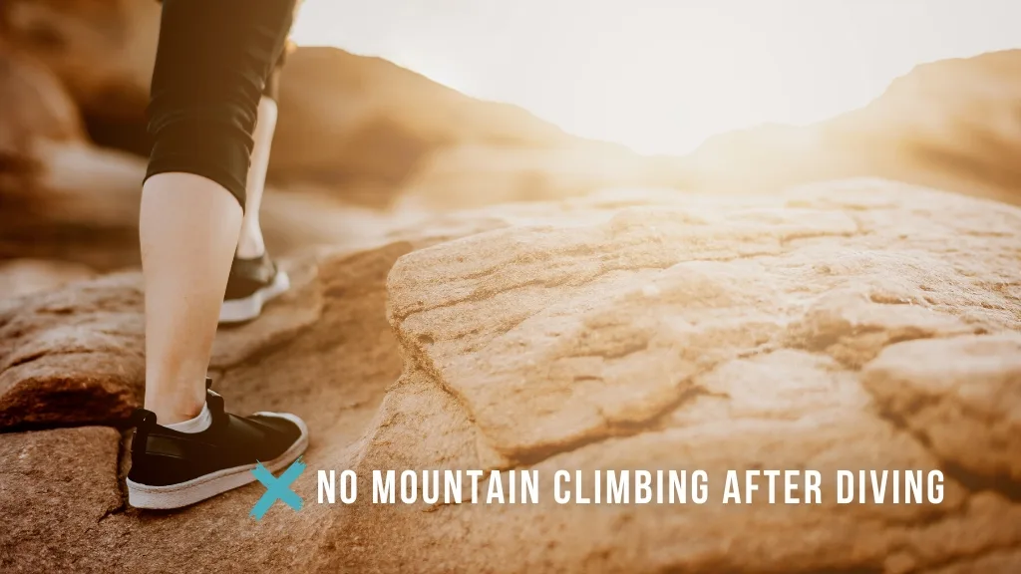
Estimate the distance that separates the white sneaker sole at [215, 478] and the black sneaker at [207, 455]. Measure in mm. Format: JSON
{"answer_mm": 39}

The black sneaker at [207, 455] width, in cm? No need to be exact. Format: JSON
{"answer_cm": 12}

